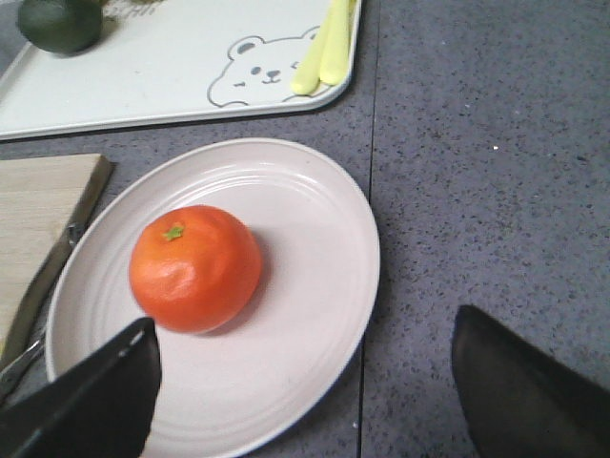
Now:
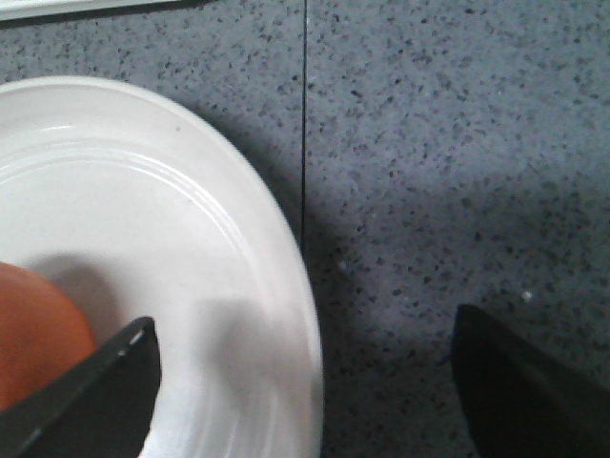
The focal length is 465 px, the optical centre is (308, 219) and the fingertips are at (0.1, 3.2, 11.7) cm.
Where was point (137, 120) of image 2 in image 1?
[285, 162]
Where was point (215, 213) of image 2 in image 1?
[324, 204]
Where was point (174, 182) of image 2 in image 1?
[301, 192]
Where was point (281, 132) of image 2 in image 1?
[358, 170]
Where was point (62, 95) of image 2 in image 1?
[244, 147]
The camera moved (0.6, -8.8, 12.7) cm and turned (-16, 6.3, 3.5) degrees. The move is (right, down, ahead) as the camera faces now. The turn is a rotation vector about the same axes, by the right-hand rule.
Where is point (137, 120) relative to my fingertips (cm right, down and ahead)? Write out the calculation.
Same point in image 1: (285, 162)
Lens distortion: small
Without the rotation = (285, 162) rotated by (16, -6.3, -3.5) degrees = (221, 23)
Disparity in y = 23 - 120 = -97 px
Pixels from centre = 23 - 219 = -196 px
Depth = (focal length * move down - pixels from centre * move ahead) / disparity = (465 * (-8.8) - (-196) * 12.7) / (-97) = (-4092 - (-2489.2)) / (-97) = -1602.8 / (-97) = 16.5 cm
Right of the camera = (x - centre x) * depth / focal length = (137 - 308) * 16.5 / 465 = -6.1 cm
Down from the camera = (y - centre y) * depth / focal length = (120 - 219) * 16.5 / 465 = -3.5 cm
Offset = (right, down, depth) - fingertips = (-6.1, -3.5, 16.5) - (0.1, 3.2, 11.7) = (-6.2, -6.7, 4.8) cm
If I closed now, would that point be between the fingertips? no
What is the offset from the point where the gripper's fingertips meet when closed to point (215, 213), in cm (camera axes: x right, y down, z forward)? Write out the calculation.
Same point in image 1: (324, 204)
Lens distortion: small
Without the rotation = (324, 204) rotated by (16, -6.3, -3.5) degrees = (267, 70)
Disparity in y = 70 - 213 = -143 px
Pixels from centre = 70 - 219 = -149 px
Depth = (focal length * move down - pixels from centre * move ahead) / disparity = (465 * (-8.8) - (-149) * 12.7) / (-143) = (-4092 - (-1892.3)) / (-143) = -2199.7 / (-143) = 15.4 cm
Right of the camera = (x - centre x) * depth / focal length = (215 - 308) * 15.4 / 465 = -3.1 cm
Down from the camera = (y - centre y) * depth / focal length = (213 - 219) * 15.4 / 465 = -0.2 cm
Offset = (right, down, depth) - fingertips = (-3.1, -0.2, 15.4) - (0.1, 3.2, 11.7) = (-3.2, -3.4, 3.7) cm
If I closed now, would that point be between the fingertips? no
